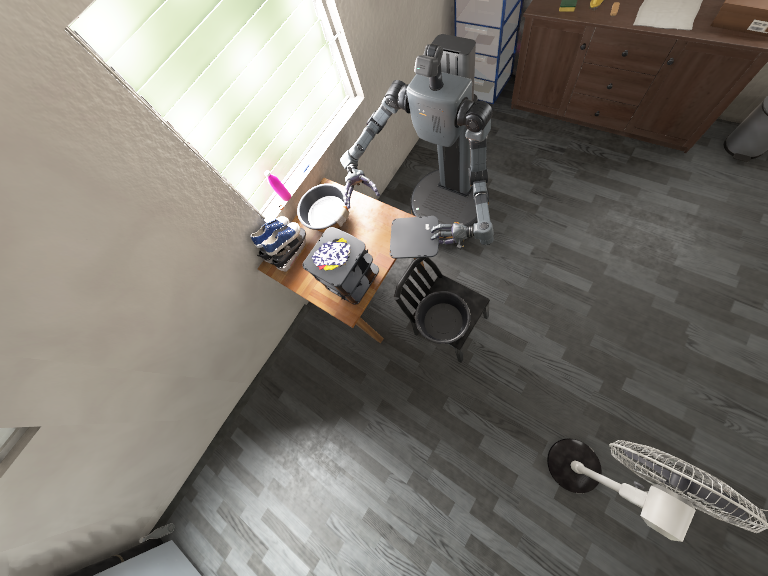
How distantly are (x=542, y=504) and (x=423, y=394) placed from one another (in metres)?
0.926

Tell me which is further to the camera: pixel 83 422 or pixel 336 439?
pixel 336 439

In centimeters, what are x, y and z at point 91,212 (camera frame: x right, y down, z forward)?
(-108.6, -28.0, 121.4)

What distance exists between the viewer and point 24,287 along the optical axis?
1.149m

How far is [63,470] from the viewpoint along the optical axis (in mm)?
1581

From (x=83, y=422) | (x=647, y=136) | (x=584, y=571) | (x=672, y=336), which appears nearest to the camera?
(x=83, y=422)

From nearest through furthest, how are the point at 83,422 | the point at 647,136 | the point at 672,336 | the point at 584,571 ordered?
1. the point at 83,422
2. the point at 584,571
3. the point at 672,336
4. the point at 647,136

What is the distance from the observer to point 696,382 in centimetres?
198.2

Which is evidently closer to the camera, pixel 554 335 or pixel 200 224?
pixel 200 224

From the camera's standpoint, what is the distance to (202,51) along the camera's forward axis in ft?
4.519

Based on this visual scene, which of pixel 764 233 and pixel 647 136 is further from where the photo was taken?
pixel 647 136

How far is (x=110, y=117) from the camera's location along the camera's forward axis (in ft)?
3.731

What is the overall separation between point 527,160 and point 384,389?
7.236ft

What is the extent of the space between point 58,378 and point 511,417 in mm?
2374

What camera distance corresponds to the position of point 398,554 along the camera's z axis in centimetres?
201.5

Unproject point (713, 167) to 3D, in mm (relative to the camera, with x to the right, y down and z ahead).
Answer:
(2414, -883, 2396)

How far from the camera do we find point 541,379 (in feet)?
7.119

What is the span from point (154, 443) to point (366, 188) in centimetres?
229.0

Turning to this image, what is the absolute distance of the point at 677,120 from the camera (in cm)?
230.4

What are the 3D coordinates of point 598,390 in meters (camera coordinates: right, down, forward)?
(1.364, 0.652, 2.078)

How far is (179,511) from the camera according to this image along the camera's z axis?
94.17 inches

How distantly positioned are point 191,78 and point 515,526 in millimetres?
2857

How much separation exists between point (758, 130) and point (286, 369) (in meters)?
3.703
